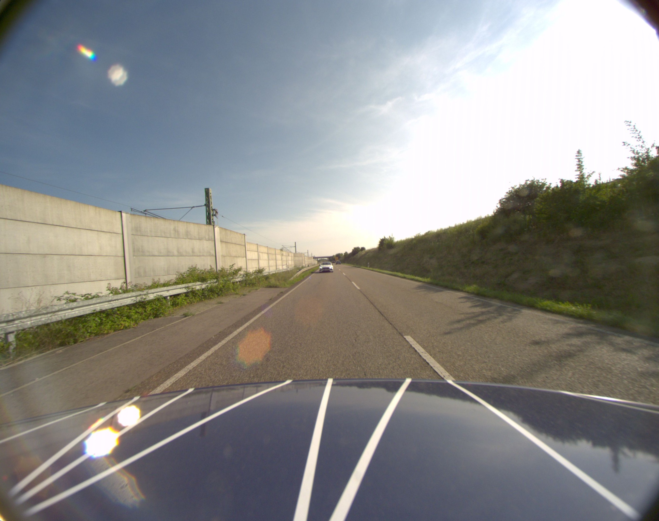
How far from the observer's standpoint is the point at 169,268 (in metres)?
12.3

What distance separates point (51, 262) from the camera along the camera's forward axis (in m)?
7.74

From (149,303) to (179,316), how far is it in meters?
0.91

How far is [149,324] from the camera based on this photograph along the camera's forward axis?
631 cm

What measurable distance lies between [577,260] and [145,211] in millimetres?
25796

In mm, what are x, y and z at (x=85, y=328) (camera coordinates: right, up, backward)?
(-5148, -1375, -4854)

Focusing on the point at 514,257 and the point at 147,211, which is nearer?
the point at 514,257

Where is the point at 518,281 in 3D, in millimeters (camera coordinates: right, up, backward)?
(8280, -834, -10234)

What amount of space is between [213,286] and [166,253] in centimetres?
428

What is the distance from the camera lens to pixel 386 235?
55.1 metres

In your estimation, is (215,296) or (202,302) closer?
(202,302)

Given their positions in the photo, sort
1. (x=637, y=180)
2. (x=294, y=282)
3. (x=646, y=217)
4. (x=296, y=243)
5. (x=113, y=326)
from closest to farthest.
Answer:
(x=113, y=326), (x=646, y=217), (x=637, y=180), (x=294, y=282), (x=296, y=243)

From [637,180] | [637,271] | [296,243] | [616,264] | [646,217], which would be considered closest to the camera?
[637,271]

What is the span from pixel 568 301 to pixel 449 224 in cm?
2370

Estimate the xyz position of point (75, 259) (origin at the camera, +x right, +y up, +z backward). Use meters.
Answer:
(-9.34, 0.13, -8.47)

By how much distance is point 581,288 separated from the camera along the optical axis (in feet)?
25.2

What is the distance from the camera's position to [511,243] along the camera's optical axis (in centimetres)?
1354

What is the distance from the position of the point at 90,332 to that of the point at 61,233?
5.62 metres

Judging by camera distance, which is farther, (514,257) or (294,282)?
(294,282)

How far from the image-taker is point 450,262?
58.2 feet

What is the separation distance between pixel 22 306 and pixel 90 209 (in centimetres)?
406

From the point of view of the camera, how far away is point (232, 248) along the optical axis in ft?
57.7

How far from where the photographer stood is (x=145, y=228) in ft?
37.3
